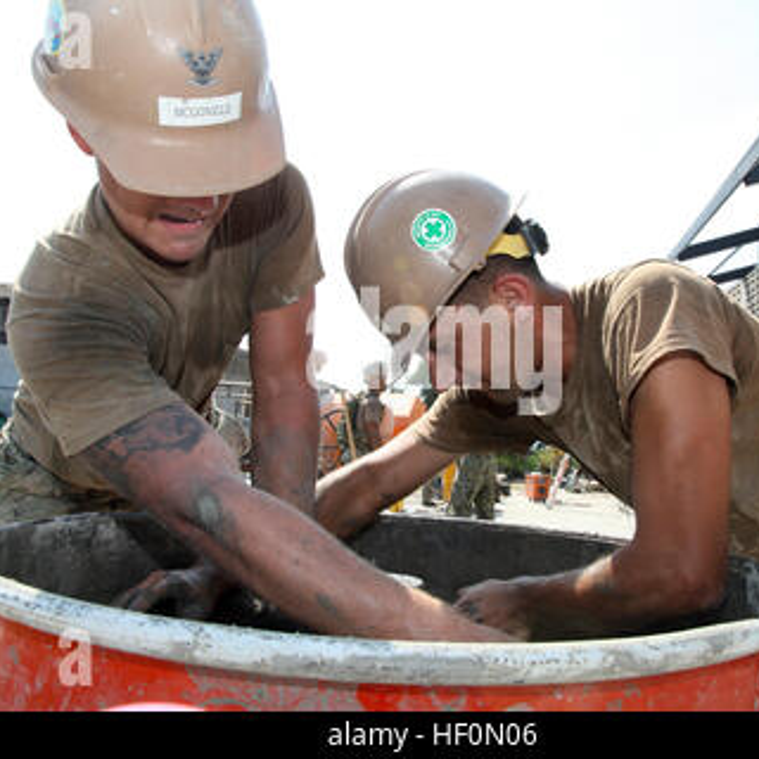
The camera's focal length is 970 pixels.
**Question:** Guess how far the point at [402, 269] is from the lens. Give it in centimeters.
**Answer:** 130.3

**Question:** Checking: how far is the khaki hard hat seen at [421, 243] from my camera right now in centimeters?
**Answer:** 129.1

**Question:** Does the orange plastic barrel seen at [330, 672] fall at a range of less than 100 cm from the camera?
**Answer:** yes

